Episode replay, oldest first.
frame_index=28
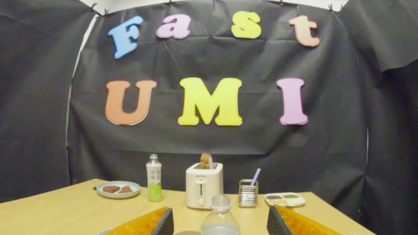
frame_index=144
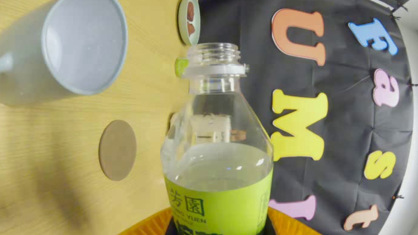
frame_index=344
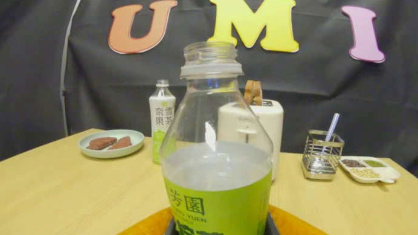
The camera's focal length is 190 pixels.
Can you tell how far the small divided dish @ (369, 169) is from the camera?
35.3 cm
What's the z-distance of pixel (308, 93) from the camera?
59.9 cm
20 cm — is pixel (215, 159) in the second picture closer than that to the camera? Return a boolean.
True
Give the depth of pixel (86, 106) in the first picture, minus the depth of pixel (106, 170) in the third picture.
63.9 cm
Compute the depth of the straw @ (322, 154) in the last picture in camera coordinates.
40.0 cm
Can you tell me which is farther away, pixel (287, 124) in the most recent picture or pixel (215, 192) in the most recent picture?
Pixel (287, 124) in the most recent picture
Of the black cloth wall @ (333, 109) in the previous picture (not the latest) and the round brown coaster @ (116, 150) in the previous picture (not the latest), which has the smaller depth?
The round brown coaster
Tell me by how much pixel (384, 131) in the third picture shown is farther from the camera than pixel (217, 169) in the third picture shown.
41.7 cm
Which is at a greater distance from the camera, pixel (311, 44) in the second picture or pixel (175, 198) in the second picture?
Pixel (311, 44) in the second picture
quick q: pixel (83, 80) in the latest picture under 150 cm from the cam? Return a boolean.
True
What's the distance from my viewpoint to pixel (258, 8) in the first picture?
108.5 cm
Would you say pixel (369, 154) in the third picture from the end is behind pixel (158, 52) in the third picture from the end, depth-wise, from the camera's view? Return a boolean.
False
